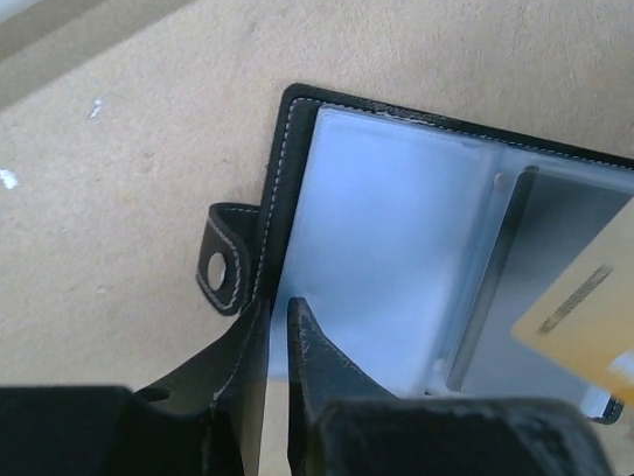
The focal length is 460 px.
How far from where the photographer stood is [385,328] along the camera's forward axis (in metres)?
0.16

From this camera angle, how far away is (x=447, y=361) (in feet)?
0.56

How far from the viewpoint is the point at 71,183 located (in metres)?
0.14

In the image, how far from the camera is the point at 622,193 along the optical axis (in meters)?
0.15

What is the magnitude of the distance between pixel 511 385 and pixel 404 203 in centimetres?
8.6

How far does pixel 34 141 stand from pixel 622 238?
16.9cm

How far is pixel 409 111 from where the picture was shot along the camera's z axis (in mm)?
143

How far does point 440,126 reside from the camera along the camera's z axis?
144mm

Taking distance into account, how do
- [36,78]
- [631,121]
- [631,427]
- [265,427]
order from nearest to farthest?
[36,78] → [631,121] → [265,427] → [631,427]

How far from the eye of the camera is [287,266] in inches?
5.95

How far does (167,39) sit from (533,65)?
116mm

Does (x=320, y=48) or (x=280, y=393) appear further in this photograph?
(x=280, y=393)

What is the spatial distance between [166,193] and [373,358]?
0.305 ft

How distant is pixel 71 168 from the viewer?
0.464 ft

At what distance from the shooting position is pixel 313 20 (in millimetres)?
136

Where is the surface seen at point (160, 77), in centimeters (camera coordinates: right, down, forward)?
(-4.8, -4.9, 13.6)

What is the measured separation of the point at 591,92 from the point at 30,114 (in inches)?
7.15

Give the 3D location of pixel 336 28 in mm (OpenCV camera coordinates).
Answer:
(6, -64, 138)

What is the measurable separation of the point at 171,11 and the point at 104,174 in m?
0.05

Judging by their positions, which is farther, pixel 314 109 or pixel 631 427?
pixel 631 427

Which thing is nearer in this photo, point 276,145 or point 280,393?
point 276,145

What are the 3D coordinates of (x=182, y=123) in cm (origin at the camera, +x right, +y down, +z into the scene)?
(-4.2, -3.6, 14.1)

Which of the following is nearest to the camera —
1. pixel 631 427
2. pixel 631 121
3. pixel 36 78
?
pixel 36 78
